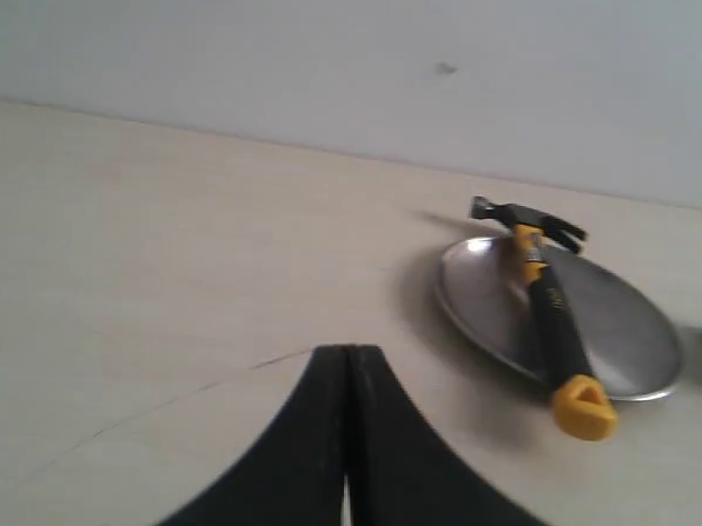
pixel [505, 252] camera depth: 21.6in
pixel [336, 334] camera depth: 16.9in
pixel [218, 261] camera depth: 18.8in
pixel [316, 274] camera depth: 19.1in
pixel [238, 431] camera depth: 13.7in
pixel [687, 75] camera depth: 25.4in
